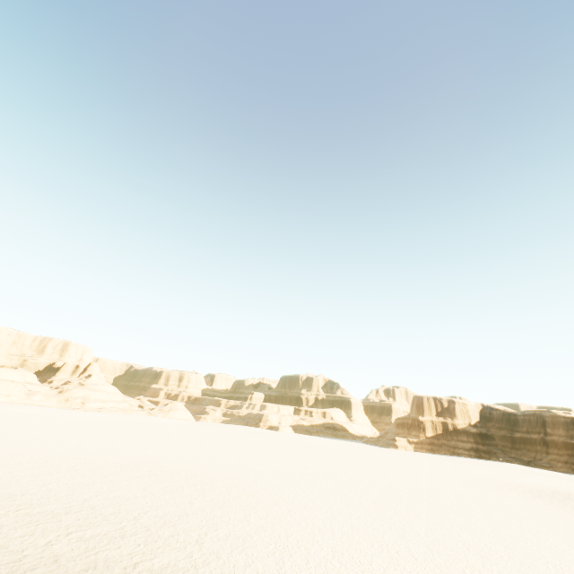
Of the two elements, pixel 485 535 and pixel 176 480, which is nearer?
pixel 485 535

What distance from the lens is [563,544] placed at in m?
16.9

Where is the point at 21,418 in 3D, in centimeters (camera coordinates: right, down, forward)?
(-4248, 2106, 4600)

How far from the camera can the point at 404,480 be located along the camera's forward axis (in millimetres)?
32281

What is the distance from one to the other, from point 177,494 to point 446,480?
34.6 m

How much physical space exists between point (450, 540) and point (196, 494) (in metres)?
14.6

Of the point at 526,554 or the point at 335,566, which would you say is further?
the point at 526,554

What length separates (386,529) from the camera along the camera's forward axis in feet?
51.9

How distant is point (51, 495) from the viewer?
582 inches

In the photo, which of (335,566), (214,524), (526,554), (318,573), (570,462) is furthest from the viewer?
(570,462)

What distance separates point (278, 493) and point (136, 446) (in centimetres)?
2126

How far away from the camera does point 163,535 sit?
467 inches

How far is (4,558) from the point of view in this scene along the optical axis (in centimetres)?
904

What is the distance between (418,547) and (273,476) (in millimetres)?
14779

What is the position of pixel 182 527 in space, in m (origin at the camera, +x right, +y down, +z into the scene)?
(-4.68, 10.78, 12.85)

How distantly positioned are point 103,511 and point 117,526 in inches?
82.3

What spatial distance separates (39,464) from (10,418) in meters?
35.3

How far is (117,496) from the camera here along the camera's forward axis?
15.8 meters

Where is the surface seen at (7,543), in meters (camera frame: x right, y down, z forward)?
(-9.60, 8.83, 9.86)

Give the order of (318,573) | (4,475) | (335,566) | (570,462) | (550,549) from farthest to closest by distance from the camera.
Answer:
(570,462), (4,475), (550,549), (335,566), (318,573)

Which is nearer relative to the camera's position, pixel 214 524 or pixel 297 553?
pixel 297 553

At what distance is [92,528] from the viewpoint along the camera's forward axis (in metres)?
11.7

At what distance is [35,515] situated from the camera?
40.4 ft
